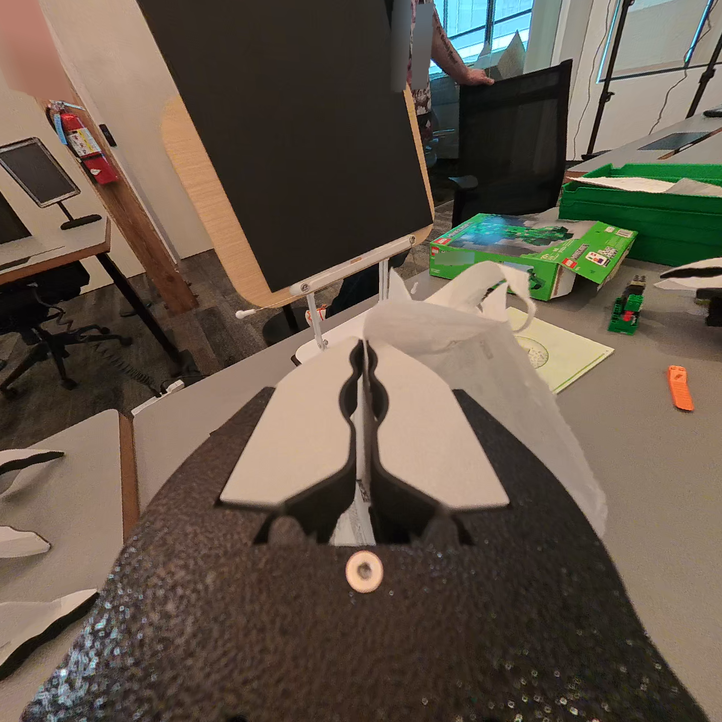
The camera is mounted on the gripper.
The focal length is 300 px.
* **Distance (the torn white paper bag at x=461, y=351, the dark board at x=293, y=137):** 370mm
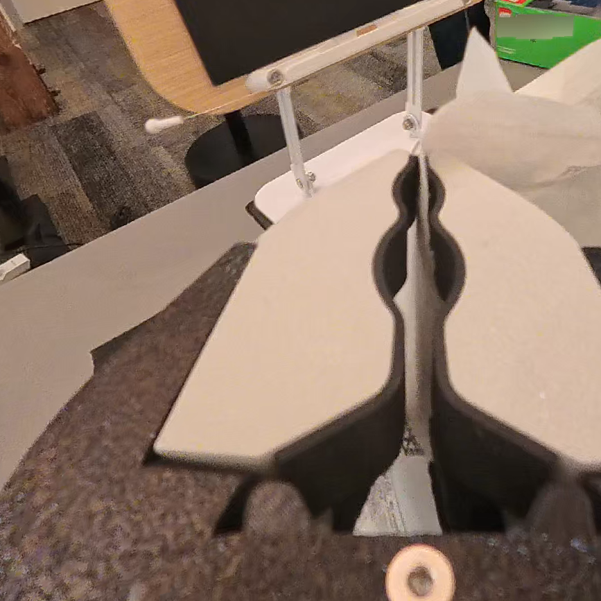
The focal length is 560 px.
* **Distance (the white stand at x=348, y=47, the white paper bag at x=577, y=141):** 321mm
